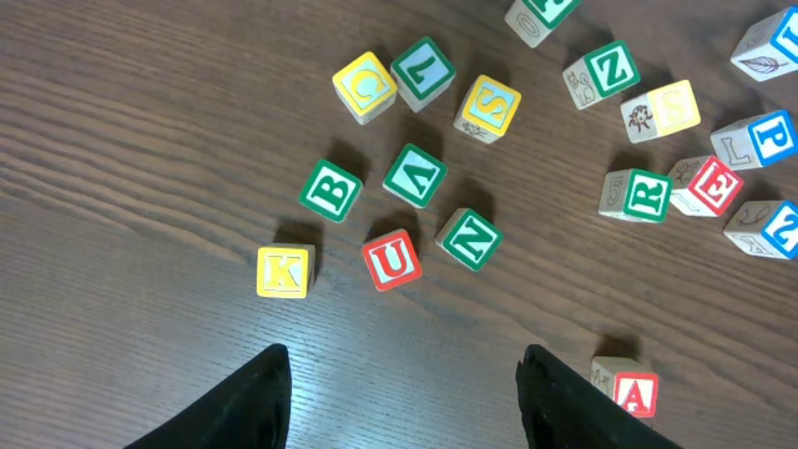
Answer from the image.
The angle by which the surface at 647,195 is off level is 2°.
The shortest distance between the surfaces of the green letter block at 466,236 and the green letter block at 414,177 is 17 millimeters.
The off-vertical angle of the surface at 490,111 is 90°.
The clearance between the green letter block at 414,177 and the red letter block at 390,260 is 16 millimeters.
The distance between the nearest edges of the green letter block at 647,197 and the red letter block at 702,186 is 10 millimeters.
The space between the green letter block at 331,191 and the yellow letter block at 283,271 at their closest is 20 millimeters.
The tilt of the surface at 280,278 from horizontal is 1°.
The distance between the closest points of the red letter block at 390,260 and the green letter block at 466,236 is 15 millimeters.
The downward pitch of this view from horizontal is 86°.
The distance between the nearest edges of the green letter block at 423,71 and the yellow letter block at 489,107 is 12 millimeters.
